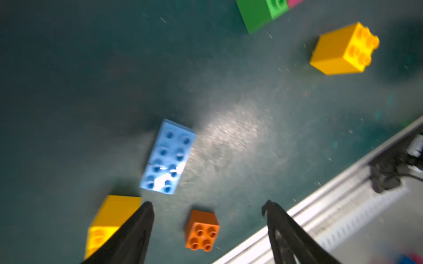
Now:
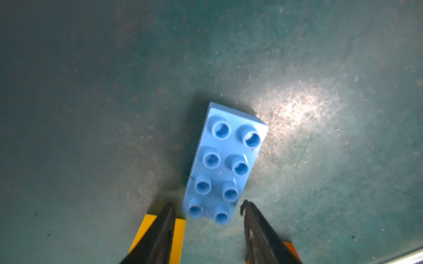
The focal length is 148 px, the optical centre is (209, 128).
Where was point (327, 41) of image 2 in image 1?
[229, 93]
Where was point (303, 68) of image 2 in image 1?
[217, 105]
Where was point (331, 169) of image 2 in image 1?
[235, 163]
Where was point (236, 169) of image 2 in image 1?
[178, 157]
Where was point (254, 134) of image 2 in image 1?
[188, 138]
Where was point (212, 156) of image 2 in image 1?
[163, 149]
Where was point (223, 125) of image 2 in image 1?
[170, 132]
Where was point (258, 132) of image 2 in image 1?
[190, 138]
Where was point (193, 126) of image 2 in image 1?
[150, 132]
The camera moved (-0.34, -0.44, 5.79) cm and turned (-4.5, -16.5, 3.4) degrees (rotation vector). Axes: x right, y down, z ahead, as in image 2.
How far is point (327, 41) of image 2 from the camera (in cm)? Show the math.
Match in image 1: (229, 93)
Lens distortion: small, but non-square pixels can throw off triangulation
Estimated depth ≈ 7.8 cm
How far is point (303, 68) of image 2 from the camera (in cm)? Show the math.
Match in image 1: (217, 105)
Lens distortion: small
Without the rotation = (217, 105) rotated by (4.5, 16.5, -3.4) degrees = (260, 89)
Disparity in x = 260 - 303 = -43 px
Pixels from centre = 260 - 209 = 51 px
Depth = (focal length · move right - pixels from centre · move ahead) / disparity = (148 · (-0.34) - 51 · 5.79) / (-43) = (-50.32 - 295.29) / (-43) = -345.61 / (-43) = 8.0 cm
